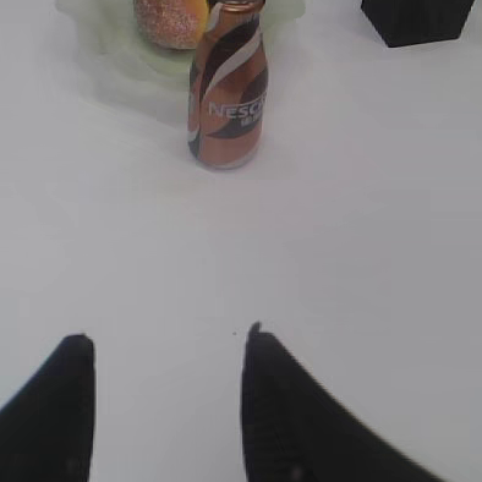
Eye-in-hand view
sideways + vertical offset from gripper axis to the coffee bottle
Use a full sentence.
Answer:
The planar move that aligns the end effector with the coffee bottle is 0.043 metres to the right and 0.016 metres up.
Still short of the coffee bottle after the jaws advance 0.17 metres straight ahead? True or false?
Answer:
true
